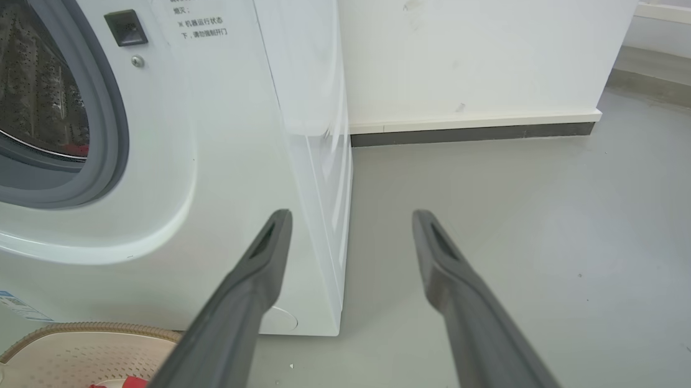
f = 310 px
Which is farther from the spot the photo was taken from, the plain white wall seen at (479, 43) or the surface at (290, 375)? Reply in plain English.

The plain white wall seen at (479, 43) is further.

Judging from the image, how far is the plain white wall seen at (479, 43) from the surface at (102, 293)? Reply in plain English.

Close to 0.909 m.

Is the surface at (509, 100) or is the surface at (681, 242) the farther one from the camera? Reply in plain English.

Farther: the surface at (509, 100)

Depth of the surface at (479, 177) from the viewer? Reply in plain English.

About 0.799 m.

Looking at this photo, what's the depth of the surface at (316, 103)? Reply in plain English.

Somewhere near 0.371 m.

